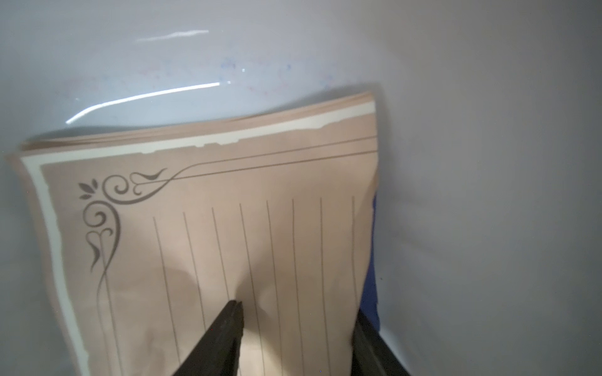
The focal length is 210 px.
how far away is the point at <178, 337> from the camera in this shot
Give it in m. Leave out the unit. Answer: 0.089
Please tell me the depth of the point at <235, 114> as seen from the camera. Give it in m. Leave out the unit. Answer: 0.081
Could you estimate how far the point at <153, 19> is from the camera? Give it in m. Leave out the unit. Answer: 0.073
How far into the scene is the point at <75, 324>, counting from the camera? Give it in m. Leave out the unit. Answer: 0.089
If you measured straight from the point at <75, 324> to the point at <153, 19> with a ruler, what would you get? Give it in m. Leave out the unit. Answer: 0.118
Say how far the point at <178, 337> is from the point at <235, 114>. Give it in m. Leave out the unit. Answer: 0.090
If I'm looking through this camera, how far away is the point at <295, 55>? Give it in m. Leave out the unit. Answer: 0.080
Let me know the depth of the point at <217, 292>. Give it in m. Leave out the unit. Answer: 0.086
